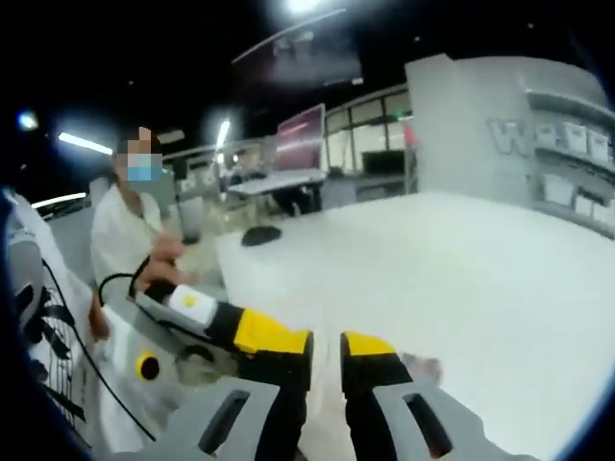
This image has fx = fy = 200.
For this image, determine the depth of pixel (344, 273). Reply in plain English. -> From where the picture was taken, pixel (344, 273) is about 0.315 m away.
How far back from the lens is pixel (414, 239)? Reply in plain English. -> In camera coordinates, pixel (414, 239) has a depth of 0.424 m.
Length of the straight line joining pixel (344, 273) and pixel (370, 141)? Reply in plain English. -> In the real scene, pixel (344, 273) and pixel (370, 141) are separated by 4.191 m, point to point.
